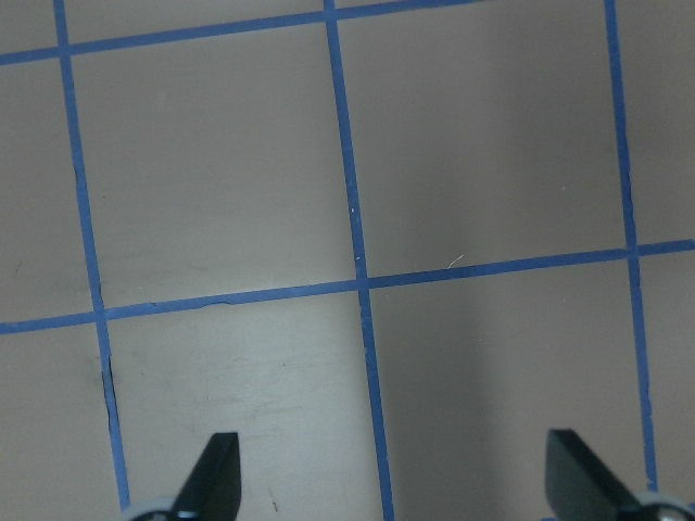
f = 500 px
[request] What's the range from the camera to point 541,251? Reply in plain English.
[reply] Its depth is about 44.8 cm.
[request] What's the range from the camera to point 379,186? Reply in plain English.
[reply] Its depth is about 44.9 cm.
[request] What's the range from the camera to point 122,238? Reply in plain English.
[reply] Its depth is about 45.6 cm.
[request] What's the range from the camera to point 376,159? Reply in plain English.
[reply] Its depth is about 44.8 cm.
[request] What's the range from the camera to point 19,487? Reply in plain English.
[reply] Its depth is about 46.7 cm.
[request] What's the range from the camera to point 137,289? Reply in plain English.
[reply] Its depth is about 45.7 cm.
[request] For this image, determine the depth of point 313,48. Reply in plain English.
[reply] About 44.5 cm from the camera.
